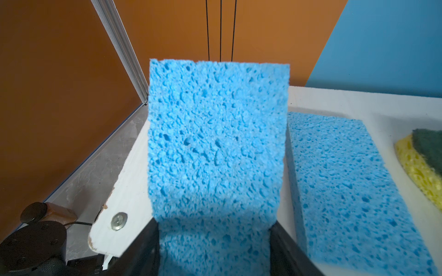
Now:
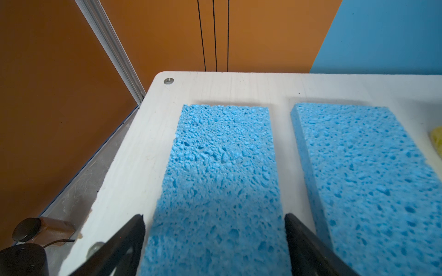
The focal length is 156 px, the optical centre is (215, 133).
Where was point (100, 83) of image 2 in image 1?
[108, 80]
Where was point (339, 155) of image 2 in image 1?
[316, 156]
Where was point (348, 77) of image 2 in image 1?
[334, 92]
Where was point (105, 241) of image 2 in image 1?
[126, 212]
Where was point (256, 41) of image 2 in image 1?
[258, 51]
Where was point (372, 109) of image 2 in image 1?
[348, 121]
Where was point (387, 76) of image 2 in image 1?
[367, 93]
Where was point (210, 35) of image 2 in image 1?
[216, 43]
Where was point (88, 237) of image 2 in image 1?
[112, 207]
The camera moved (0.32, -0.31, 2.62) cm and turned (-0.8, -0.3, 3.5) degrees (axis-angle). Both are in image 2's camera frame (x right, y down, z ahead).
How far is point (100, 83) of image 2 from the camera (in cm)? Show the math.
In image 1: (108, 80)
Lens distortion: small
Corrected for the turn = (108, 80) rotated by (0.8, 0.3, -3.5) degrees = (106, 84)
Shift in x = 106 - 100 = 6 px, too small to triangulate
Depth ~ 54.6 cm
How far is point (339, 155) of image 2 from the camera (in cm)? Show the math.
In image 1: (316, 156)
Lens distortion: small
Corrected for the turn = (316, 156) rotated by (0.8, 0.3, -3.5) degrees = (318, 148)
Shift in x = 318 - 339 = -21 px
Pixels from centre = 318 - 215 = 103 px
Depth = (focal length * move right - pixels from centre * move ahead) / shift = (156 * 0.32 - 103 * 2.62) / (-21) = (49.92 - 269.86) / (-21) = -219.94 / (-21) = 10.5 cm
